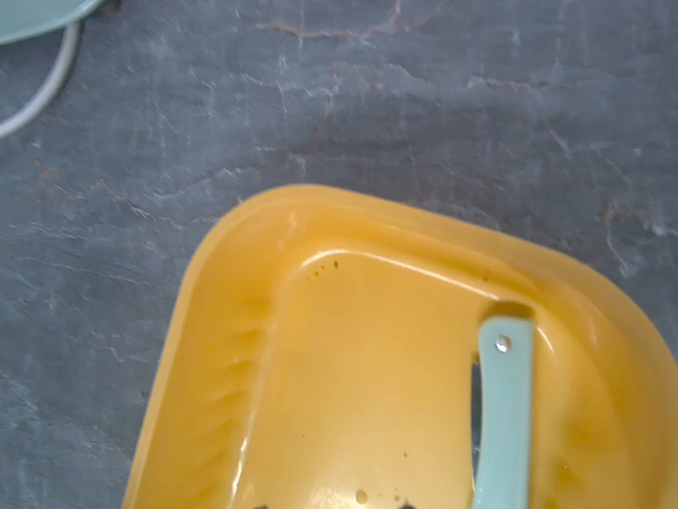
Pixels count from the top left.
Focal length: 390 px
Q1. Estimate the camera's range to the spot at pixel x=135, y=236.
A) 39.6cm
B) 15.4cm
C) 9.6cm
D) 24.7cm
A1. D) 24.7cm

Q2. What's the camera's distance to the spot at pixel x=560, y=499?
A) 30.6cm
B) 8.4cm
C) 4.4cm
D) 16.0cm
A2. D) 16.0cm

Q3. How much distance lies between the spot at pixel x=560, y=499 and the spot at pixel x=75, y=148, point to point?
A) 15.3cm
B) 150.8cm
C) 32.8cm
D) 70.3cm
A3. C) 32.8cm

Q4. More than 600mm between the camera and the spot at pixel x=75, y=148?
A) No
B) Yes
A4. A) No

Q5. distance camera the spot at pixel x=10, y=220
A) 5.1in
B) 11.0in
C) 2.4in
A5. B) 11.0in

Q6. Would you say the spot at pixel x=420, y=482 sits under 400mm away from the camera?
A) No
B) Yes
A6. B) Yes

